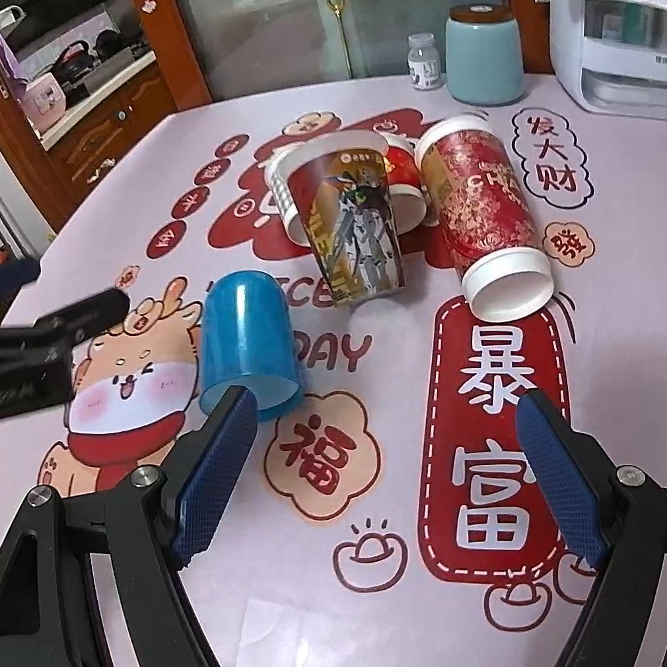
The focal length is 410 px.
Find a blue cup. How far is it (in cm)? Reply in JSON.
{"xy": [249, 343], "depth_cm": 25.3}
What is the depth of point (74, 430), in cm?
28.4
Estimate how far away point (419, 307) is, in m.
0.319
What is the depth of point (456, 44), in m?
0.467
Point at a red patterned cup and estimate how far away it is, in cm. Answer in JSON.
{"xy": [465, 166], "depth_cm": 30.5}
